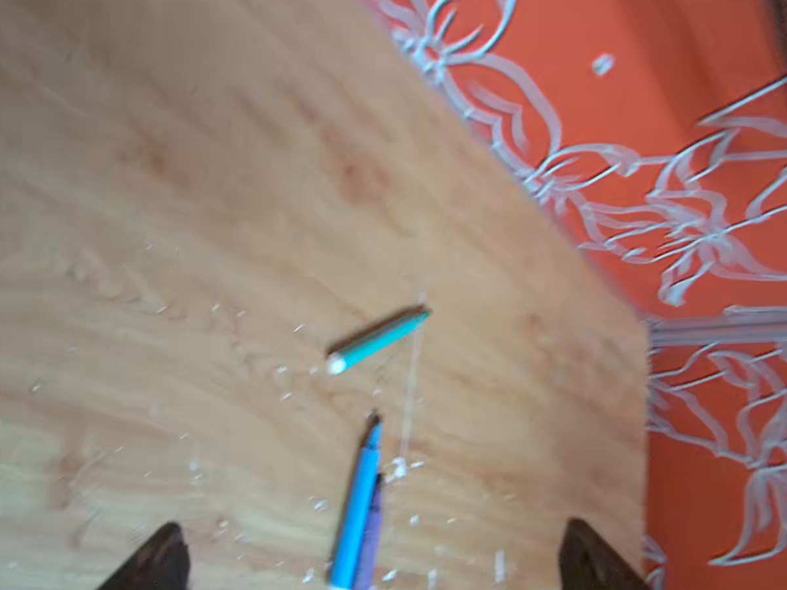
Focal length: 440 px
the blue pen located at 366,465 sideways distance from gripper = 0.4 centimeters to the right
forward TCP travel left to the blue pen located at 366,465 = 19.4 centimeters
